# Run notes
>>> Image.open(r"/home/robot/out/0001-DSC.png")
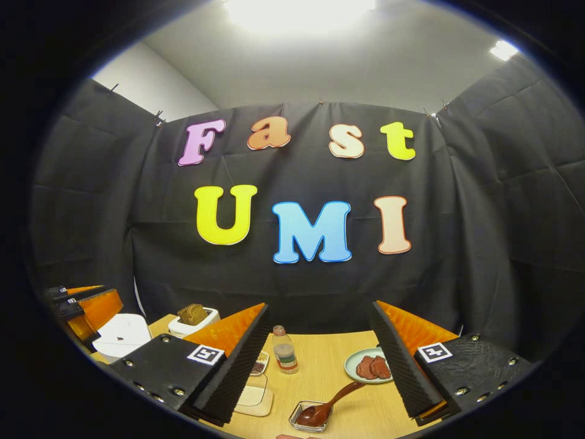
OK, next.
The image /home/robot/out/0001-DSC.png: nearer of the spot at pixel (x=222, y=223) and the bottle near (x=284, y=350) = bottle near (x=284, y=350)
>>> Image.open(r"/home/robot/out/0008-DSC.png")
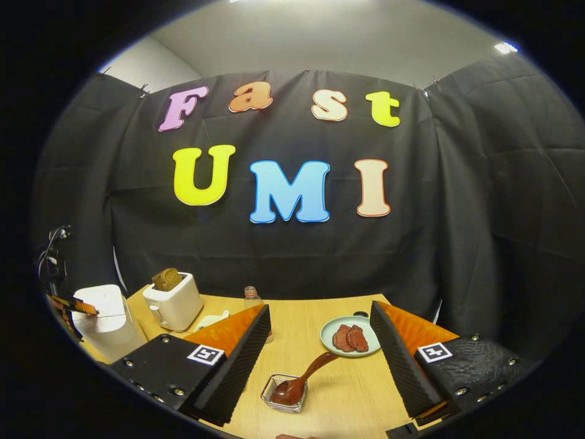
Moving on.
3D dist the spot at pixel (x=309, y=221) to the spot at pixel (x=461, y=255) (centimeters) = 72.1
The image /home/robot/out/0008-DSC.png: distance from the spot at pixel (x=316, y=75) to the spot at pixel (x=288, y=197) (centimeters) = 87.0
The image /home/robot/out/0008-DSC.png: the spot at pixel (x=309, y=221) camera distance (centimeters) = 84.4
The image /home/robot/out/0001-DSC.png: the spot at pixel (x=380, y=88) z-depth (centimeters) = 170.6
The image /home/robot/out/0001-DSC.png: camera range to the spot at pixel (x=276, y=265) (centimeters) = 85.0
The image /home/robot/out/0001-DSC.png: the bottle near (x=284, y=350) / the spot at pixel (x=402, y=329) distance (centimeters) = 47.4
